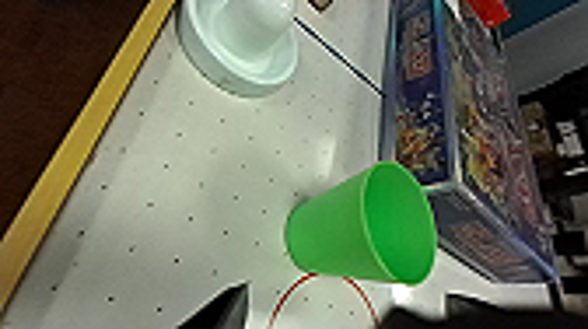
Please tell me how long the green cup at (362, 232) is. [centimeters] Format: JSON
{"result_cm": 10.1}
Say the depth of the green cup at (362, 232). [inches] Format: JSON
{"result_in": 6.8}
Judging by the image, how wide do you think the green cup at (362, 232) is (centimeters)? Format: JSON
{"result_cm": 6.2}
